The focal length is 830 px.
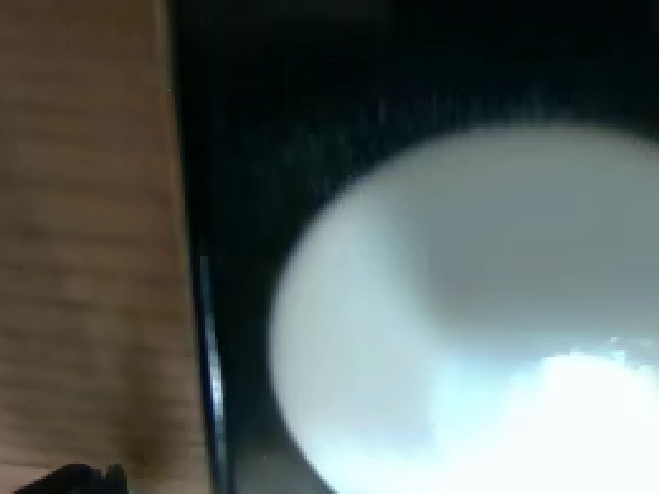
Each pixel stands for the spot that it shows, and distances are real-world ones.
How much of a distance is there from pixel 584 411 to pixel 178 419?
4.8 centimetres

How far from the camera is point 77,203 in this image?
9.3 centimetres

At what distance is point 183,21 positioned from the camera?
7.7 centimetres

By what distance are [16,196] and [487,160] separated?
50 mm

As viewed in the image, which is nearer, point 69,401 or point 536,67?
point 536,67

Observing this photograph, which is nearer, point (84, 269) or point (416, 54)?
point (416, 54)

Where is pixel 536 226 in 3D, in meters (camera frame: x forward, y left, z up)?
(0.075, -0.019, 0.002)

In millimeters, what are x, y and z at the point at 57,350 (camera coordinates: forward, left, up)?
(102, 30, -12)

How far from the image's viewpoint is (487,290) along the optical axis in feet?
0.258

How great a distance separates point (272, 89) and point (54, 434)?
2.18 inches

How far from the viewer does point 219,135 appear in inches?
3.15

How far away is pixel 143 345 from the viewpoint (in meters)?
0.100

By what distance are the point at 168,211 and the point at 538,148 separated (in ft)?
0.130

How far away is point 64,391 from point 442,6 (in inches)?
2.54

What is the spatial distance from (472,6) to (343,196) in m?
0.021

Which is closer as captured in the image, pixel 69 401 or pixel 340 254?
pixel 340 254

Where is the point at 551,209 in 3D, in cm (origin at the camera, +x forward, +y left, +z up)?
(7.5, -2.1, 0.4)

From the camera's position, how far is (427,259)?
7.9 centimetres

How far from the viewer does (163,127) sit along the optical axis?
8.7 centimetres

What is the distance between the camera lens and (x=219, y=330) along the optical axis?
0.295 feet

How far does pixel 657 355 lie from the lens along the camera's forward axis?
7.8 centimetres
